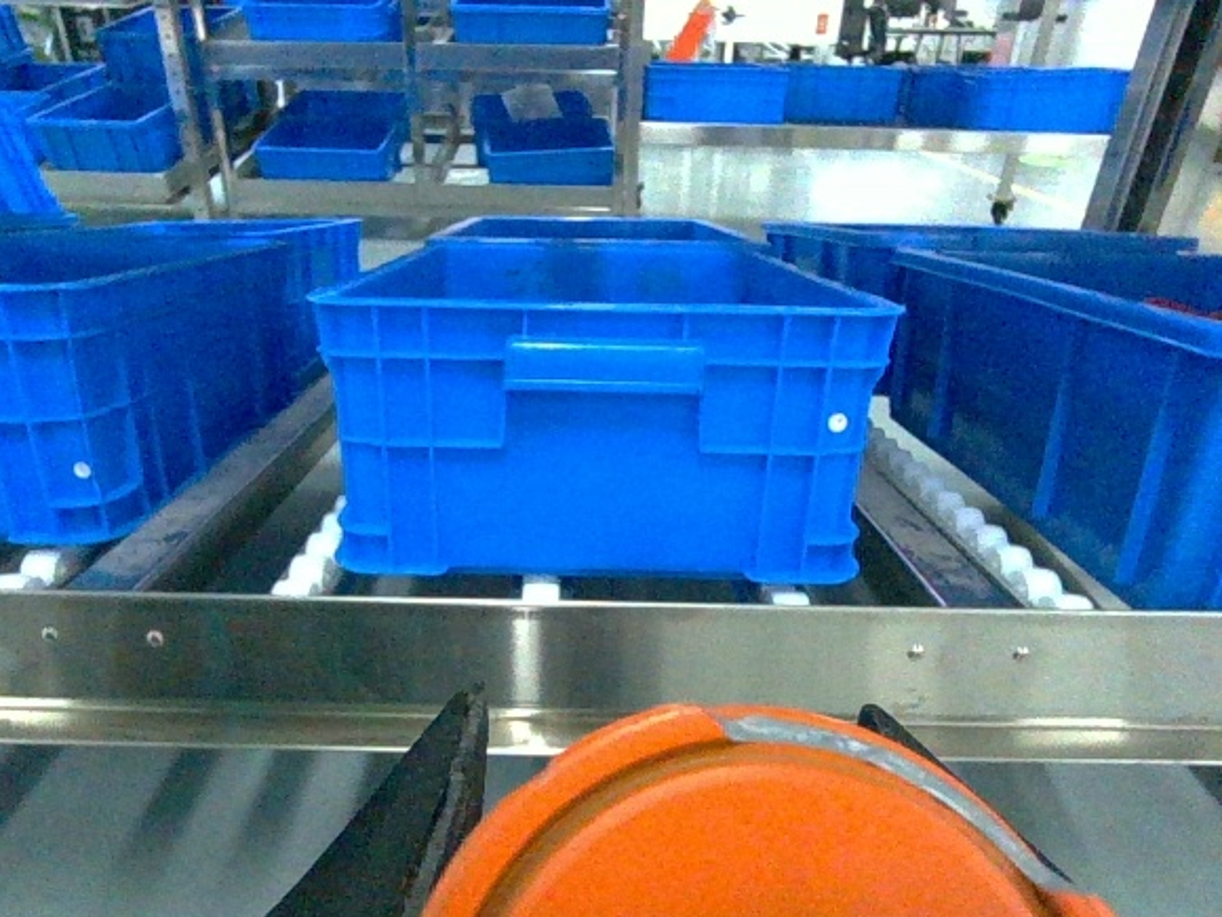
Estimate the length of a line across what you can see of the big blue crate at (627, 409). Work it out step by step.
True size ≈ 29.3 cm
Edges: (337, 402), (866, 415)
Apparent size = √((866 − 337)² + (415 − 402)²) = 529 px
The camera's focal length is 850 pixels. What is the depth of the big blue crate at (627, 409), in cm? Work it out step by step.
Distance from the camera = focal length × true size ÷ apparent size = 850 × 29.3 ÷ 529 = 47.1 cm
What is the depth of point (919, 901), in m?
0.066
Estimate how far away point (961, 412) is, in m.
0.728
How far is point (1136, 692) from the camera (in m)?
0.456
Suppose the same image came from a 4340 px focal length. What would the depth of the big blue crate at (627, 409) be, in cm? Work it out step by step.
Distance from the camera = focal length × true size ÷ apparent size = 4340 × 29.3 ÷ 529 = 240.4 cm
